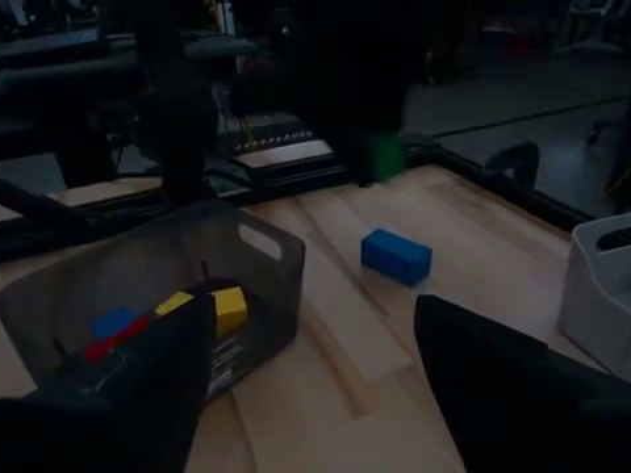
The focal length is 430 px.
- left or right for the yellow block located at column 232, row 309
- Relative to the end effector, the yellow block located at column 232, row 309 falls on the left.
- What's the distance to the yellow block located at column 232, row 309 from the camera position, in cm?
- The camera is separated from the yellow block located at column 232, row 309 by 33.3 cm.
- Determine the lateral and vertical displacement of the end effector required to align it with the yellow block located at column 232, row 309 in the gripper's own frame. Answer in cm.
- In the tool frame, pointing the fingers straight at the yellow block located at column 232, row 309 calls for a shift of 4.7 cm to the left and 11.4 cm down.
